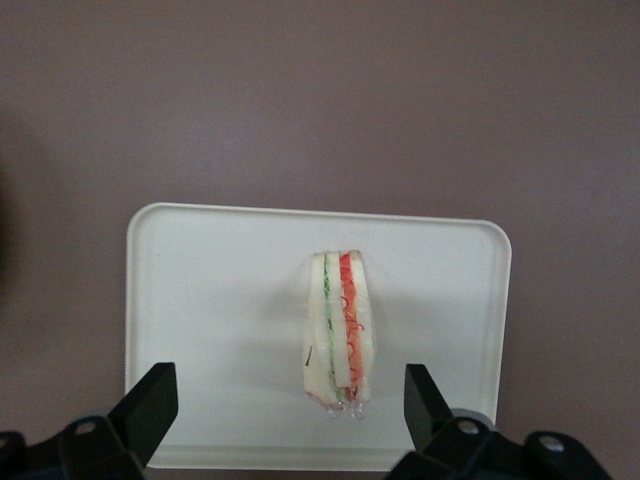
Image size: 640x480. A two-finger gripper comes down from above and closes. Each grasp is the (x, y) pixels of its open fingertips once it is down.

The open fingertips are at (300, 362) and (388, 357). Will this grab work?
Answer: Yes

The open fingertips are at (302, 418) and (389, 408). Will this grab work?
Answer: No

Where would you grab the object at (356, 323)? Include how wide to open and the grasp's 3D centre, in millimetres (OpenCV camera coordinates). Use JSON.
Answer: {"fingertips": [[300, 358], [386, 353]], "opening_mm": 73, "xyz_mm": [18, 94, 328]}

